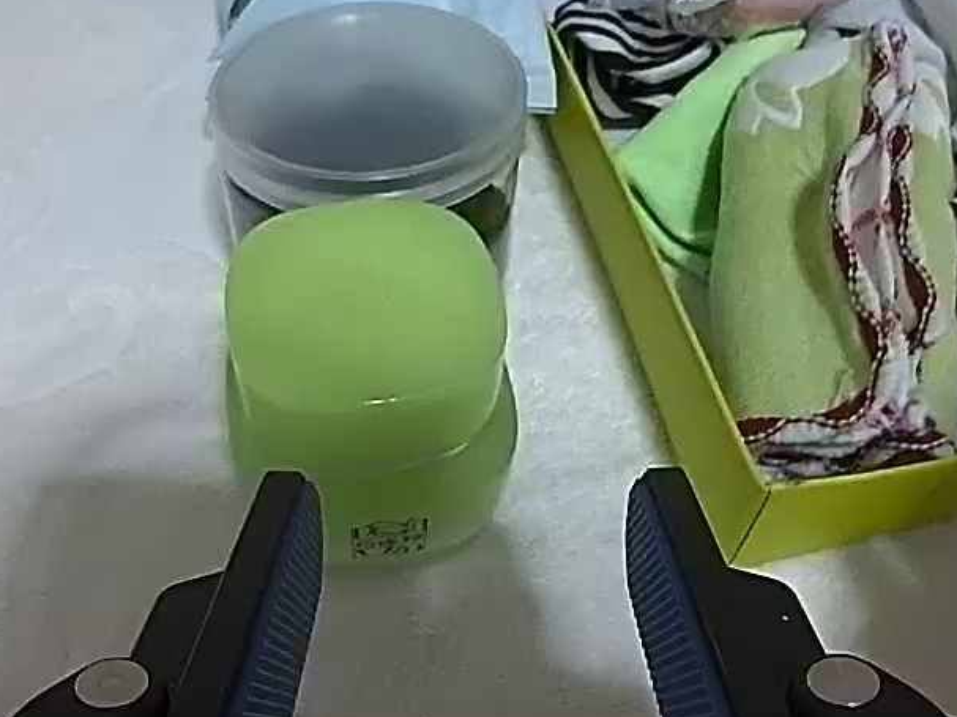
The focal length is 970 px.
| width (the green jar) | 4.6cm |
| the green jar actual length | 6.7cm |
| foreground pick, the green jar vs the green-rimmed box | the green jar |
